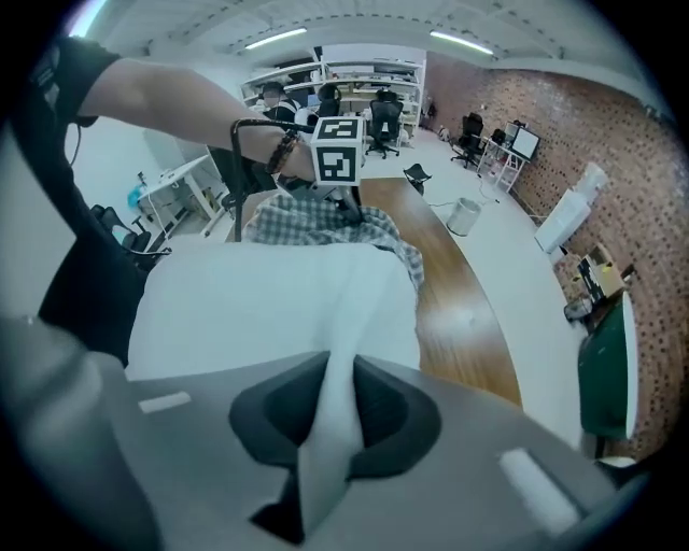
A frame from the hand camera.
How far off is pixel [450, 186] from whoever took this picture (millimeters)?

1932 millimeters

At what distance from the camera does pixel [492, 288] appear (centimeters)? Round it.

109 centimeters

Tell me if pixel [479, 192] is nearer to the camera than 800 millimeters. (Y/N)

N

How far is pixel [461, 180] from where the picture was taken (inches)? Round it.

81 inches

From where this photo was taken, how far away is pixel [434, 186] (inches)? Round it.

76 inches

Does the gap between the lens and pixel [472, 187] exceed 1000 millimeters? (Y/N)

Y

